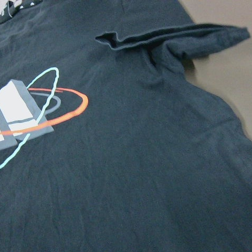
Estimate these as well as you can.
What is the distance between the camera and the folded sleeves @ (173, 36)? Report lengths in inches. Depth: 11.4in.
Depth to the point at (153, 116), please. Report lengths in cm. The camera is 26.9cm from the point at (153, 116).
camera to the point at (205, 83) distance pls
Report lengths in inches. Estimated at 10.7in.
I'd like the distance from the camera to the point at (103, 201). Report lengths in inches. Its depth is about 9.5in.
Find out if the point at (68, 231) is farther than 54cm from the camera No
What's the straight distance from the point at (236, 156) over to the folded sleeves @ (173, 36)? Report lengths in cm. Just about 15.8cm.
